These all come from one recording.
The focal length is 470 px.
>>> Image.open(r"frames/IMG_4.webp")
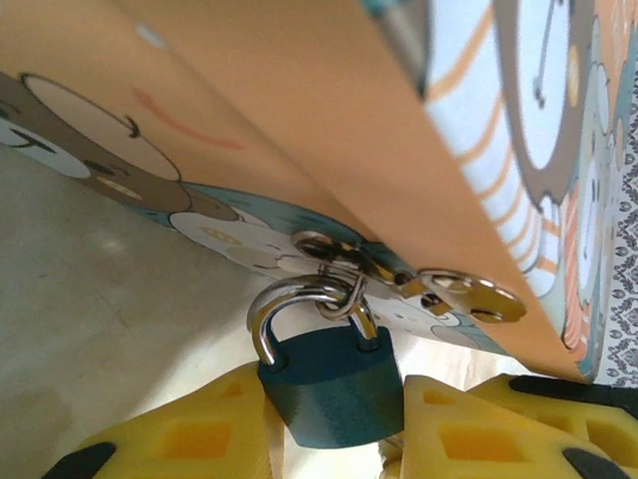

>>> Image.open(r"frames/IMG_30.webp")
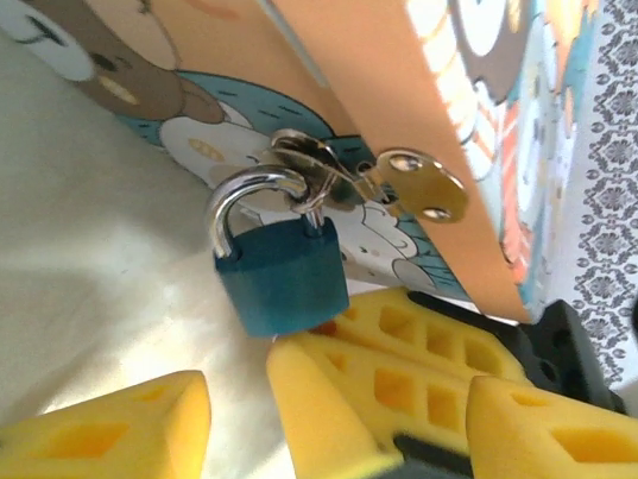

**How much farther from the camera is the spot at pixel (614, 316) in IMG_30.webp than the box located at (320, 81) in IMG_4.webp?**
57.0 centimetres

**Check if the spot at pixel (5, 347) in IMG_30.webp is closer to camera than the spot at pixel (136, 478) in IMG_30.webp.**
No

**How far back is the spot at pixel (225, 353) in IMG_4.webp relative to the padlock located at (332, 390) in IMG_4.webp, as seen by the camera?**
3.5 centimetres

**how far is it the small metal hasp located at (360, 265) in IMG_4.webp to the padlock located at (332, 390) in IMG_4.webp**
2.2 centimetres

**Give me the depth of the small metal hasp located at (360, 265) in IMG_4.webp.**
7.5 centimetres

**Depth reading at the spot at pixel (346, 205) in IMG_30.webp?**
9.4 centimetres

